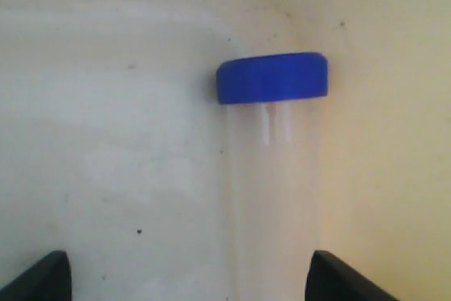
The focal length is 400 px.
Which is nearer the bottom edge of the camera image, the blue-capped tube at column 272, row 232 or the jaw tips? the jaw tips
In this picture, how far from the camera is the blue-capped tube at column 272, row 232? 5.8in
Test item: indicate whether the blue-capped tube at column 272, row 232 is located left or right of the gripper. right
